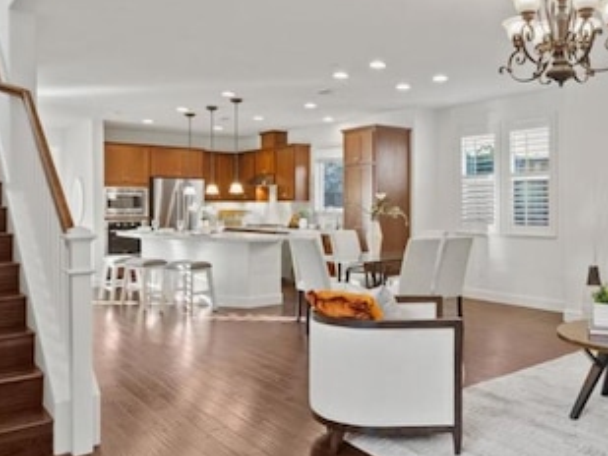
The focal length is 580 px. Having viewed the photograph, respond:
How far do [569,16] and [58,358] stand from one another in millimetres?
3354

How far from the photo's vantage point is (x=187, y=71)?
21.0ft

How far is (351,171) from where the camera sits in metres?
8.76

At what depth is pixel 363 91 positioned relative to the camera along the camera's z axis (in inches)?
278

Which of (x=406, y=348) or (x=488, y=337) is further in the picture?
(x=488, y=337)

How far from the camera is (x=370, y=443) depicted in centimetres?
317

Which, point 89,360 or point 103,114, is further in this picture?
point 103,114

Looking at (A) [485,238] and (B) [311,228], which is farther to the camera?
(B) [311,228]

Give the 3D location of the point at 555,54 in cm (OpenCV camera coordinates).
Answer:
(138, -96, 297)

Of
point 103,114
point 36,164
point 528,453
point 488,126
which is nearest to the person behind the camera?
point 528,453

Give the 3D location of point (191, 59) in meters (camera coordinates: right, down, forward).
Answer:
(-1.05, -1.65, 5.89)

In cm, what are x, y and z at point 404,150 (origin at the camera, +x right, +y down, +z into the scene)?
(153, -116, 849)

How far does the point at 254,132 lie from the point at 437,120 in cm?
463

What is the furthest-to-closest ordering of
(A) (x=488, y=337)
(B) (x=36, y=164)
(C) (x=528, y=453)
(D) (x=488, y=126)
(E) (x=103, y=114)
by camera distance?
(E) (x=103, y=114) > (D) (x=488, y=126) > (A) (x=488, y=337) > (B) (x=36, y=164) > (C) (x=528, y=453)

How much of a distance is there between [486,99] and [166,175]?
6.21 metres

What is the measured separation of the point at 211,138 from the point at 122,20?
7.32m

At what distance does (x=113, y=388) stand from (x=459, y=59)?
405cm

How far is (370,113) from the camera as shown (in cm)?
869

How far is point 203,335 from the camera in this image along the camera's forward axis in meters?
5.95

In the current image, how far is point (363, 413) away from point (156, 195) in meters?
8.55

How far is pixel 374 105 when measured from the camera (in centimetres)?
802

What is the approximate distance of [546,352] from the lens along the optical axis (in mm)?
4815

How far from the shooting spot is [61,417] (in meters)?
3.29
